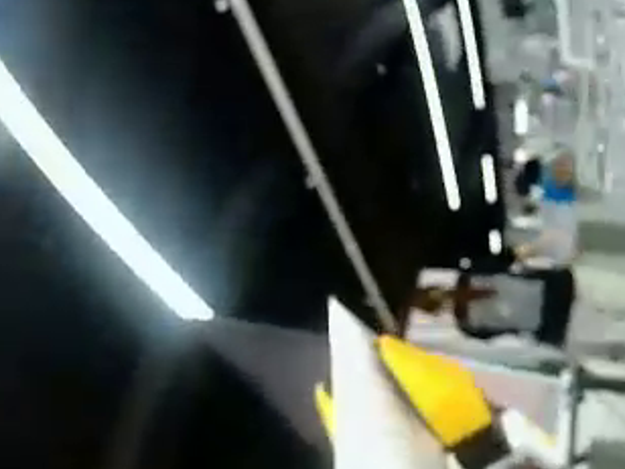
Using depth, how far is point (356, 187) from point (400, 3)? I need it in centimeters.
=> about 210 centimeters
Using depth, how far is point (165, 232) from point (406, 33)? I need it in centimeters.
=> about 325 centimeters
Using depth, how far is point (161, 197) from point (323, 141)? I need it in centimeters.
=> about 153 centimeters
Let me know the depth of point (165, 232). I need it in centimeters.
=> about 255 centimeters
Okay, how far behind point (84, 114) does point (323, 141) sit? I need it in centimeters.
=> about 152 centimeters
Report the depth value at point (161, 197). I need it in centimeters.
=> about 250 centimeters
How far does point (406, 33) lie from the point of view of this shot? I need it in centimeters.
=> about 422 centimeters
